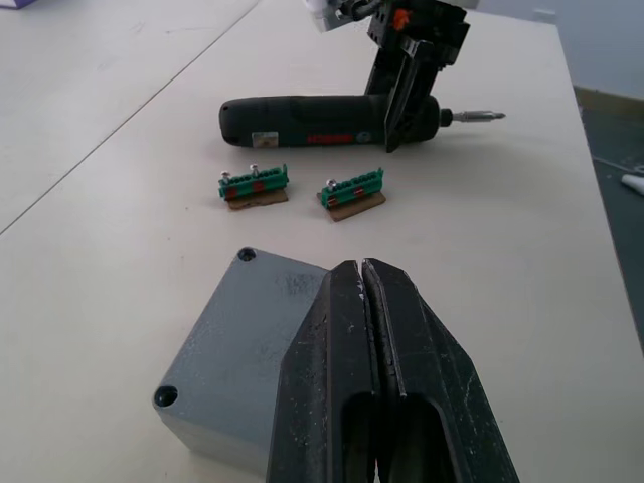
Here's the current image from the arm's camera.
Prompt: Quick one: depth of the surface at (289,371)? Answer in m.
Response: 0.063 m

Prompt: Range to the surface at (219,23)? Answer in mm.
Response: 457 mm

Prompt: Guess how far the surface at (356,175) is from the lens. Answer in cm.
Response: 28.2 cm

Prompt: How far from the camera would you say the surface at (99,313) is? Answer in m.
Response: 0.197 m

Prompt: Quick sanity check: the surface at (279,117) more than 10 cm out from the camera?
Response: yes

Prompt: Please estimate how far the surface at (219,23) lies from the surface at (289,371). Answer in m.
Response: 0.493 m

